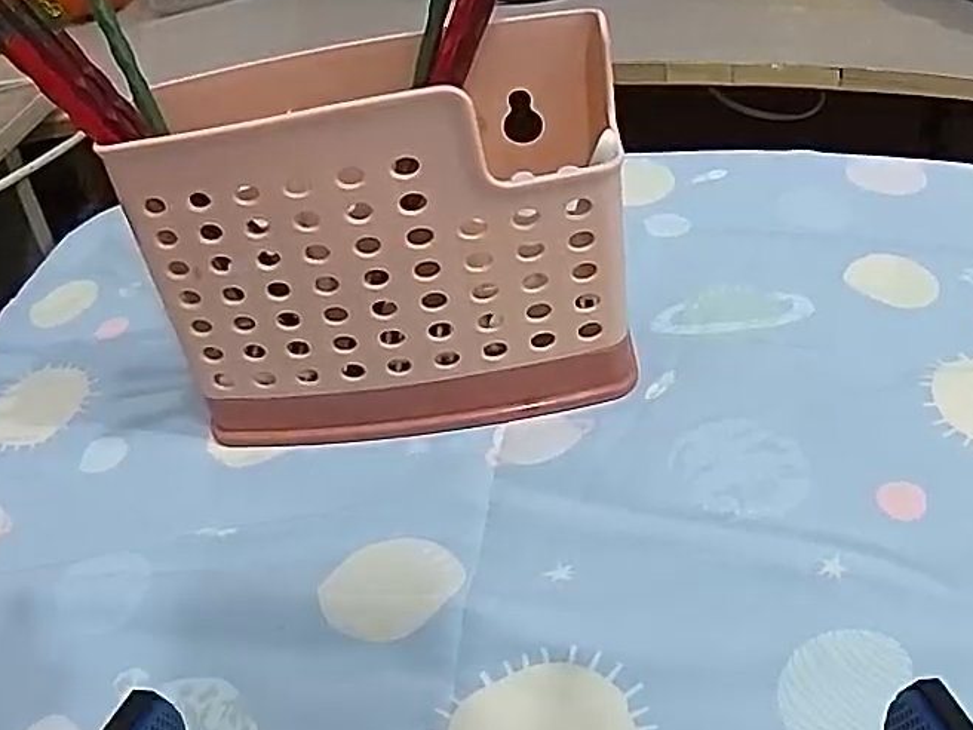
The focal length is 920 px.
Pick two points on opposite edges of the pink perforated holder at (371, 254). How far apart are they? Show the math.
Actual size ≈ 15.9 cm
Edge pixels: (346, 45), (405, 436)
Size in pixels = √((405 - 346)² + (436 - 45)²) = 395 px
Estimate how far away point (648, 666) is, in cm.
28.6
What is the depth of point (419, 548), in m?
0.33
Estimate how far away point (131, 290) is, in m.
0.48
